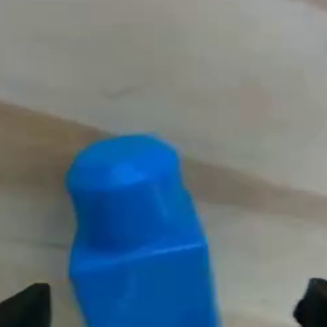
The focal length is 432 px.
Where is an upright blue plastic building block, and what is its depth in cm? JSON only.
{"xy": [140, 262], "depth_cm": 9.1}
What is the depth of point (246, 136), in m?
0.116
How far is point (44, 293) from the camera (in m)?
0.101
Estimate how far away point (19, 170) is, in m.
0.117
